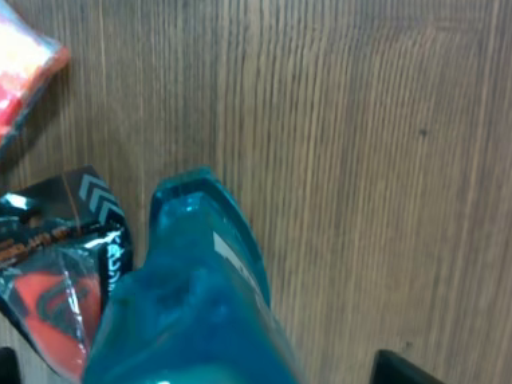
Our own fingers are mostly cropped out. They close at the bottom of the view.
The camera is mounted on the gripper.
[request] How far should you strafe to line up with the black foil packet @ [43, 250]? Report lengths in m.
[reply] Left: 0.059 m
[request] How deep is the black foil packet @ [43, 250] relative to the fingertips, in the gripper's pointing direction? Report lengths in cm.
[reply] Approx. 7.5 cm
